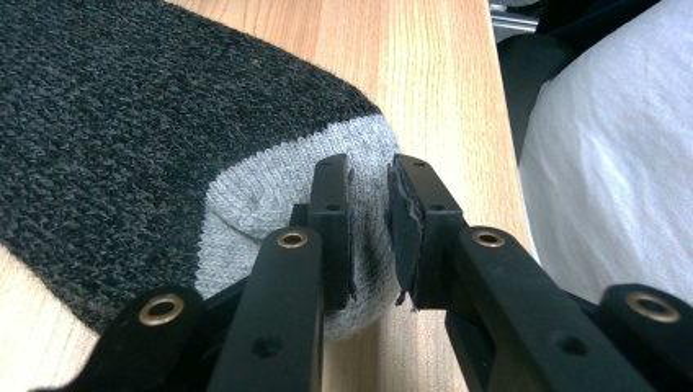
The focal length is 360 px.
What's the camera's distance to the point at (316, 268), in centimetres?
Looks like 6.6 centimetres.
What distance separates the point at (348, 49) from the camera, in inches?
About 6.0 inches from the camera.
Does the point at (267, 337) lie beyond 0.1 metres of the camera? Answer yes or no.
No.
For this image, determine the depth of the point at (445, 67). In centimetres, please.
The camera is 15.4 centimetres from the point at (445, 67).
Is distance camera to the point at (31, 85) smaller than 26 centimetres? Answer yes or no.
Yes.
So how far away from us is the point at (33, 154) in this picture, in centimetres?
It's about 10.2 centimetres away.
